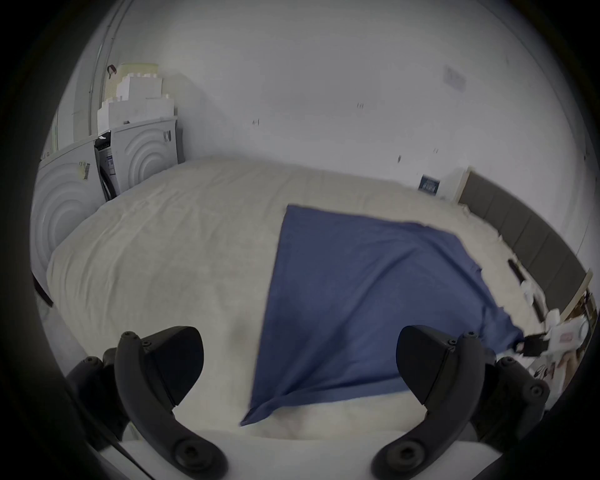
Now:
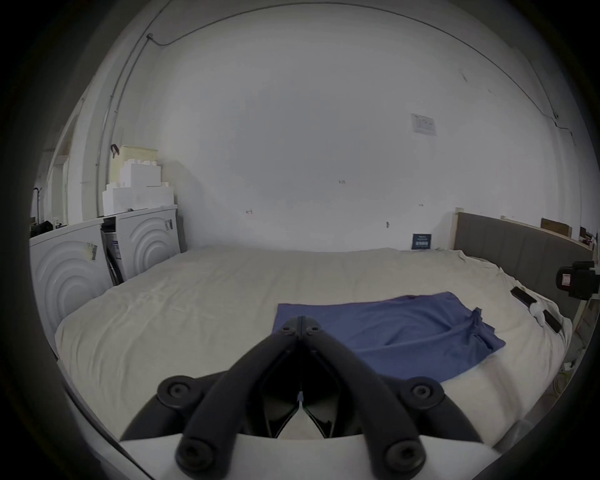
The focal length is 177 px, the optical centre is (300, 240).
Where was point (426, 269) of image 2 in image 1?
[432, 209]
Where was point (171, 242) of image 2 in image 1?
[169, 154]
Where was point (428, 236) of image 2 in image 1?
[436, 183]
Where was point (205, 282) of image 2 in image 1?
[206, 185]
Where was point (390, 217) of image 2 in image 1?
[403, 152]
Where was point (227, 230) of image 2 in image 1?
[231, 140]
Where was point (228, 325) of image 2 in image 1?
[233, 222]
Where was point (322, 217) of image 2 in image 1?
[335, 136]
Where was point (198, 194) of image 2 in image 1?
[202, 104]
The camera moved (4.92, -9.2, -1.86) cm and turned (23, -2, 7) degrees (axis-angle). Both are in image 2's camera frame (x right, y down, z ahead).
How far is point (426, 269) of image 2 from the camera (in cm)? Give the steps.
Match in image 1: (432, 209)
Lens distortion: too large to triangulate
Depth by eye ≈ 75.9 cm
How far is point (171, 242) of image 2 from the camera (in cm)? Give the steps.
Match in image 1: (169, 154)
Lens distortion: too large to triangulate
Depth by eye ≈ 109.1 cm
